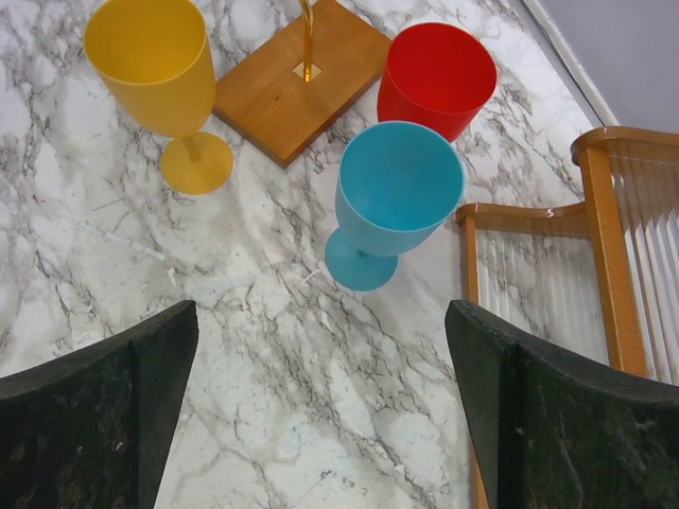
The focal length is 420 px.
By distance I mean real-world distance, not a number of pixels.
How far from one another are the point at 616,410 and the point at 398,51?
31.3cm

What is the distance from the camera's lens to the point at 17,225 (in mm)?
397

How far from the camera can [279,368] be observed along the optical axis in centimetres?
38.3

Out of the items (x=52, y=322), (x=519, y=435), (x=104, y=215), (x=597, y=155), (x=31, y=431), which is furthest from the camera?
(x=104, y=215)

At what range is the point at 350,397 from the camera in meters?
0.382

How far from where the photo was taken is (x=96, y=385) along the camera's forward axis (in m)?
0.085

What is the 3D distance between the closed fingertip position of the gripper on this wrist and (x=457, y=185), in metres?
0.169

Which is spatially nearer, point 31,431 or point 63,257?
point 31,431

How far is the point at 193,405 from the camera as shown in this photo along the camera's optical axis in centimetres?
36.4

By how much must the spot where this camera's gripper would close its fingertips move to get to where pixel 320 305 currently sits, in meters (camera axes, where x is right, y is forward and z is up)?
(-0.013, 0.257, -0.030)

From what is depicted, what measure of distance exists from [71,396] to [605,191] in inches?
12.98

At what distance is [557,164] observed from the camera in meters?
0.494

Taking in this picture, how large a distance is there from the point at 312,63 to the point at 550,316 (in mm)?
379

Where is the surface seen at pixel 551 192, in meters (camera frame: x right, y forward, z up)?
(0.243, 0.481, 0.074)

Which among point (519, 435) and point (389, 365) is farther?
point (389, 365)

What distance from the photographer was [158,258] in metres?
0.403

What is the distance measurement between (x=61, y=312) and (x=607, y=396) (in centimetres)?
43.2

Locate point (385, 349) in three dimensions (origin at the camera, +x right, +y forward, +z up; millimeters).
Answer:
(42, 399, -89)

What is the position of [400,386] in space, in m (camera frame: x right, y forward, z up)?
(0.055, 0.390, -0.122)

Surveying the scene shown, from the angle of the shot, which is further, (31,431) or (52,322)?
(52,322)

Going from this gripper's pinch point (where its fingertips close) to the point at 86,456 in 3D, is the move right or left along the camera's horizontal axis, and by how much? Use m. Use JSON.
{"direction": "left", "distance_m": 0.043}

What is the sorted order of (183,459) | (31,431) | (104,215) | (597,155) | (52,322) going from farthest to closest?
1. (104,215)
2. (52,322)
3. (183,459)
4. (597,155)
5. (31,431)

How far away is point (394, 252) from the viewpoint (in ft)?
0.996

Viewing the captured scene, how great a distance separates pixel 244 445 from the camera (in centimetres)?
35.9

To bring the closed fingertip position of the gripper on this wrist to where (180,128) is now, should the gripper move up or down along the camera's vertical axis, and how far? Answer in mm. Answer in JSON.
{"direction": "up", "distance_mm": 119}

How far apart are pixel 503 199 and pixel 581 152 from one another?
16.3 centimetres

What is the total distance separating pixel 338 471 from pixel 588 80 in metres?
0.566
